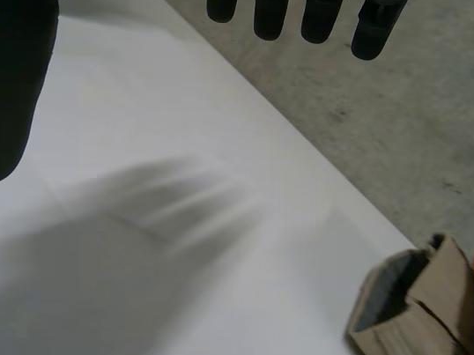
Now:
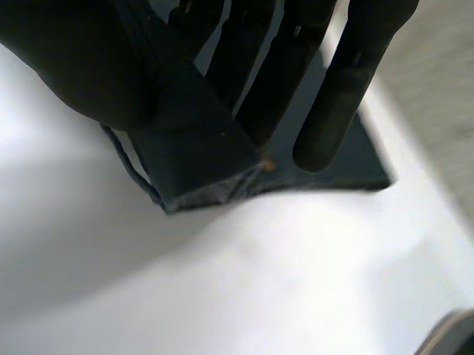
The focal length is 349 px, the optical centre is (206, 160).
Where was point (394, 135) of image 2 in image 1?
[282, 131]
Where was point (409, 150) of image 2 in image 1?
[298, 142]
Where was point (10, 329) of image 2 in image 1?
out of view
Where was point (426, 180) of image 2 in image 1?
[320, 165]
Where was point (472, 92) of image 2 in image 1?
[333, 82]
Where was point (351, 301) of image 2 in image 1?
[277, 277]
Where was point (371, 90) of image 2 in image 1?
[252, 97]
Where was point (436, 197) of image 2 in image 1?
[332, 178]
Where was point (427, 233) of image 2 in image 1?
[333, 207]
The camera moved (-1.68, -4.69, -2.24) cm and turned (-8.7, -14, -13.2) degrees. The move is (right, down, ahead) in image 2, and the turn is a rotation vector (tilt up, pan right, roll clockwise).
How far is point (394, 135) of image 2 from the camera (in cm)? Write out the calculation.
In image 1: (282, 131)
Lens distortion: small
Corrected for the turn = (282, 131) rotated by (8.7, 14, 13.2) degrees = (393, 103)
Parallax in y = 103 - 135 = -32 px
Pixels from centre = 103 - 160 = -57 px
Depth = (focal length · move down - pixels from centre · move ahead) / parallax = (349 · (-4.69) - (-57) · (-2.24)) / (-32) = (-1636.81 - 127.68) / (-32) = -1764.49 / (-32) = 55.1 cm
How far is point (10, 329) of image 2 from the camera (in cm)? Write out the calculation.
In image 1: out of view, so can't triangulate
Depth ≈ 14.2 cm
